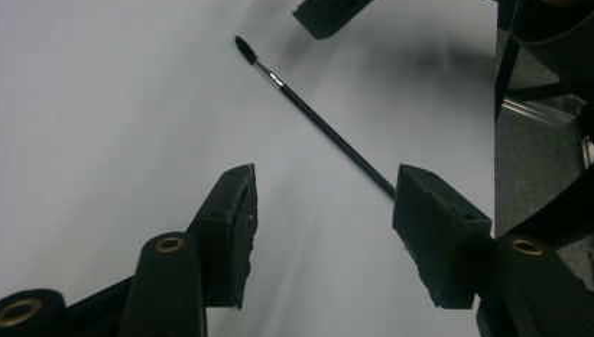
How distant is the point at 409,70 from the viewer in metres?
0.258

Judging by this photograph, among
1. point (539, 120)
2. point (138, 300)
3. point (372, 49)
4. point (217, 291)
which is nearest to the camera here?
point (138, 300)

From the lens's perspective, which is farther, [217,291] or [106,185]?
[106,185]

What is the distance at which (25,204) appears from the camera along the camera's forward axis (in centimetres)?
16.5

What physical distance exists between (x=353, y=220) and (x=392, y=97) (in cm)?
10.8

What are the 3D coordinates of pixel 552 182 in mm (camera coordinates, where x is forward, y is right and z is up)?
(1074, 889, -50)

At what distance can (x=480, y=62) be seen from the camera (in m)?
0.278

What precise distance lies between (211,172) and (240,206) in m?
0.115

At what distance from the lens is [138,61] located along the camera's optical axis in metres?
0.219

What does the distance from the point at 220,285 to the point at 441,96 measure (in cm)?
23.8

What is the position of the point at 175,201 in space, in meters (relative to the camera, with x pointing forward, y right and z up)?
(0.179, -0.069, -0.019)

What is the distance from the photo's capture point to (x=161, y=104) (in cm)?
20.6

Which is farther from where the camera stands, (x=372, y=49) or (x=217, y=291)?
(x=372, y=49)

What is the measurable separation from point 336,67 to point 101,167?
176 mm

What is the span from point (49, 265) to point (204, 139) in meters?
0.102

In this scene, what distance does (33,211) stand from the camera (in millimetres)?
165

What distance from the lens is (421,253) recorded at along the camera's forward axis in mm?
84

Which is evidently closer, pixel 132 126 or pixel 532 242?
pixel 532 242

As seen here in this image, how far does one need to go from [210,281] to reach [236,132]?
142 mm

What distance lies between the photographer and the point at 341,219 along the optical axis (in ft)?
0.622

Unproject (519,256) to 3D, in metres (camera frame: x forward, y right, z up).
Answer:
(0.063, 0.045, -0.018)

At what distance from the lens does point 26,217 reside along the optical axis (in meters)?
0.163

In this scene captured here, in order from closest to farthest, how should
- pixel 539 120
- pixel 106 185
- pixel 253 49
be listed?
1. pixel 106 185
2. pixel 253 49
3. pixel 539 120
